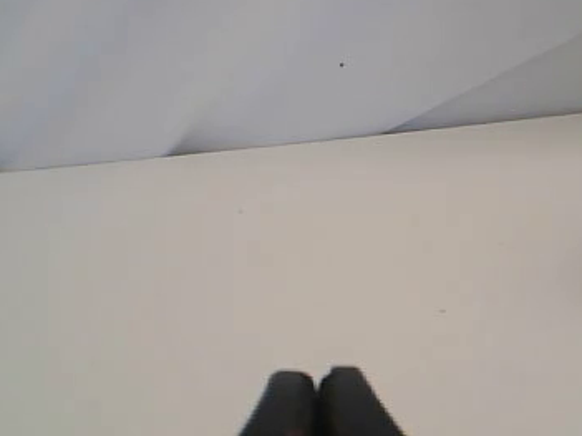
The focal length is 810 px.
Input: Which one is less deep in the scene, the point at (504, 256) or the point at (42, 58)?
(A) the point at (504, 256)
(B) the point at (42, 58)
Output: A
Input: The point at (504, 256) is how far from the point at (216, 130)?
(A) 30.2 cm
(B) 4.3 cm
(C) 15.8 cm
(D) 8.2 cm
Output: A
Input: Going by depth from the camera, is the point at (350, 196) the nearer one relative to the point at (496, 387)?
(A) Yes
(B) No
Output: B
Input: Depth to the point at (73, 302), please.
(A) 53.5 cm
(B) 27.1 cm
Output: A
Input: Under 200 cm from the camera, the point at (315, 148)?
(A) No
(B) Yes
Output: B
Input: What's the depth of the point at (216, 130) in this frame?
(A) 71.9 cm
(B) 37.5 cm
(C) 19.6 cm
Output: A
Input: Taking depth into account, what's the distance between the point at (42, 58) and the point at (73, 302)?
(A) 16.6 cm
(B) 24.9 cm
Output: B
